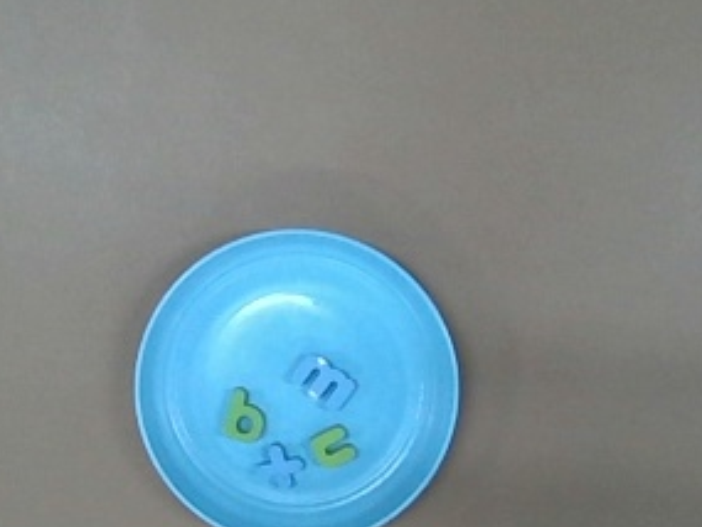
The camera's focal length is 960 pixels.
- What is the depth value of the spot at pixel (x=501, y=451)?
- ~614 mm
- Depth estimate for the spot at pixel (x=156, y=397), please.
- ~592 mm
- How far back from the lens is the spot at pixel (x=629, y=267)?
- ~613 mm
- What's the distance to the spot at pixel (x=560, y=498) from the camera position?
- ~616 mm
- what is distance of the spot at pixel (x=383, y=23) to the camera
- ~604 mm
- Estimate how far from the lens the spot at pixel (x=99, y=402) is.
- ~608 mm
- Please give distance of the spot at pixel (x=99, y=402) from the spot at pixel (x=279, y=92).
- ~228 mm
